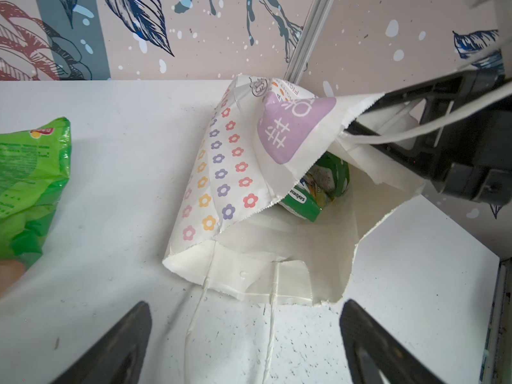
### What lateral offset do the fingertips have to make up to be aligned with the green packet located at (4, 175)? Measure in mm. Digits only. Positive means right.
-216

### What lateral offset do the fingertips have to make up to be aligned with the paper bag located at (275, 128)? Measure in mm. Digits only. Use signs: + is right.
27

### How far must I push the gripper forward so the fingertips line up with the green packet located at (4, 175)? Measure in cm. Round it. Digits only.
12

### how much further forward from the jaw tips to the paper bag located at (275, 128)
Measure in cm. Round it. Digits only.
13

